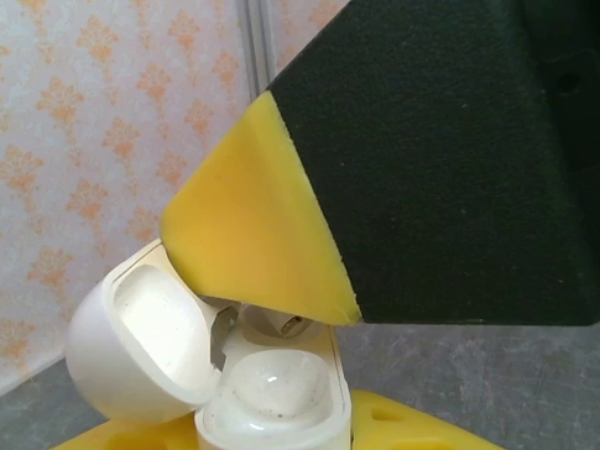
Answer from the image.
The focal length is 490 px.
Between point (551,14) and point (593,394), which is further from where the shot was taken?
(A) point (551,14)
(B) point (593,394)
B
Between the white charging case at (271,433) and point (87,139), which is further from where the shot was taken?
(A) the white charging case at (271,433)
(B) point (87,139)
B
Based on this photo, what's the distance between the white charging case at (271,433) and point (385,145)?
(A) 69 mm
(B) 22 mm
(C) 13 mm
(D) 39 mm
D
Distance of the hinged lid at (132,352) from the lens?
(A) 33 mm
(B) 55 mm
B
